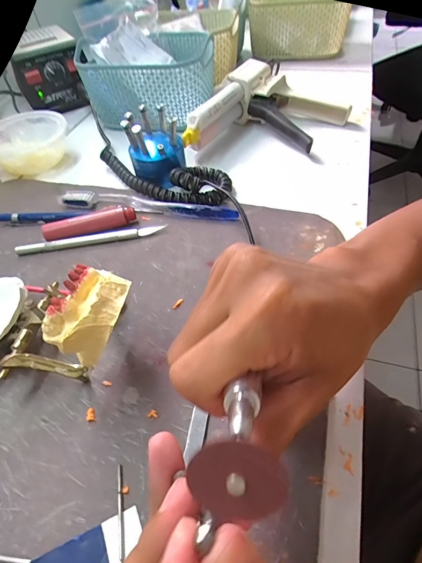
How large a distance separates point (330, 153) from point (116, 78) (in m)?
0.27

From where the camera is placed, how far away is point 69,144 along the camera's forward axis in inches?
18.03

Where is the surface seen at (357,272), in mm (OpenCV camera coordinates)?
(83, -5, 195)

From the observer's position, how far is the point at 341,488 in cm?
18.9

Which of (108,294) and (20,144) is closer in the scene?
(108,294)

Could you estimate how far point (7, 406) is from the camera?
0.754 feet

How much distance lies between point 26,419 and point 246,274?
0.18 m

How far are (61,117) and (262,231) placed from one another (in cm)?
29.8

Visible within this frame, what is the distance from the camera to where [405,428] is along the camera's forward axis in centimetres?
44.9

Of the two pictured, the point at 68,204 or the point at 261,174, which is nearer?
the point at 68,204

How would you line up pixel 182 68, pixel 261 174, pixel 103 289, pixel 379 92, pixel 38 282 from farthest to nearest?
pixel 379 92 → pixel 261 174 → pixel 182 68 → pixel 38 282 → pixel 103 289

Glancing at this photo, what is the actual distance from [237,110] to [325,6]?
24.5 centimetres

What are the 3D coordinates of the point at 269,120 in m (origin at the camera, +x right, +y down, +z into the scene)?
(0.072, -0.196, 0.420)

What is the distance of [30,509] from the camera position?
191mm

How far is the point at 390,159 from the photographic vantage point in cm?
149.8

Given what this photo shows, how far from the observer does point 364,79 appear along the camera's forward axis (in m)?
0.51

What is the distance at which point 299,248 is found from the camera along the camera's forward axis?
0.30m

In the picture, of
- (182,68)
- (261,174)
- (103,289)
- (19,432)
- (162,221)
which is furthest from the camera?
(261,174)

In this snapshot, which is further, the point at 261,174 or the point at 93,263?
the point at 261,174

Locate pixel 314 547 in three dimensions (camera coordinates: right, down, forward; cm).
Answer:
(5.2, 13.3, 17.2)

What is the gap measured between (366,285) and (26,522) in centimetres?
22.4

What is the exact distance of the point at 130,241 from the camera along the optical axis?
324 millimetres

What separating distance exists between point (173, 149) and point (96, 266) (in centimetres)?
15.1
